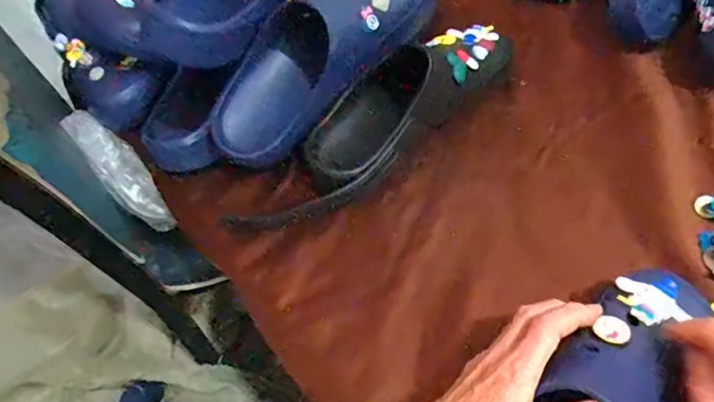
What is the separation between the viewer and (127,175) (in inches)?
24.70

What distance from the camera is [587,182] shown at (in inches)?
20.19

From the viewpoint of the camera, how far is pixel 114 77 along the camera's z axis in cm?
61.5

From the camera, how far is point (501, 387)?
32.6 centimetres

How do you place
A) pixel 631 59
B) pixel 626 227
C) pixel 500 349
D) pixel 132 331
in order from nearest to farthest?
1. pixel 500 349
2. pixel 626 227
3. pixel 631 59
4. pixel 132 331

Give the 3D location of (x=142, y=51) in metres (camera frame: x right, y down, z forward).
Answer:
(-0.242, -0.171, 0.596)

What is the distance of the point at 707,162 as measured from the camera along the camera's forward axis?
1.660ft

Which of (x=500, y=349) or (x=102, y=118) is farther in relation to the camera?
(x=102, y=118)

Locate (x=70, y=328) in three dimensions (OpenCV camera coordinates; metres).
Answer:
(-0.545, 0.240, 1.056)

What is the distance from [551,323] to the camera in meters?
0.339

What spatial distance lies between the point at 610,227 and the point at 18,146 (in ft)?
1.857

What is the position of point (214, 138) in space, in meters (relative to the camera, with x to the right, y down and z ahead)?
(-0.147, -0.067, 0.550)

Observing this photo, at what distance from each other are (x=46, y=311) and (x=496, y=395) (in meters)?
0.973

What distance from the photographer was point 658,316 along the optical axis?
1.190ft

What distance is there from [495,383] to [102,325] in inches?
35.17

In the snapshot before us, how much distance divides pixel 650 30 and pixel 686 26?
0.039 metres

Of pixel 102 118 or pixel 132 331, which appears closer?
pixel 102 118

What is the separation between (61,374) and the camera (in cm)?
96.1

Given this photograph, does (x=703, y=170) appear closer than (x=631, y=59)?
Yes

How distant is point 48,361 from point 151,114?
0.591 m

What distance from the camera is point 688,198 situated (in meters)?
0.482

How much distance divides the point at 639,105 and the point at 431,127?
23.8 cm

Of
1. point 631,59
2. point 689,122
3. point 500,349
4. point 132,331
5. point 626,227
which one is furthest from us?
point 132,331
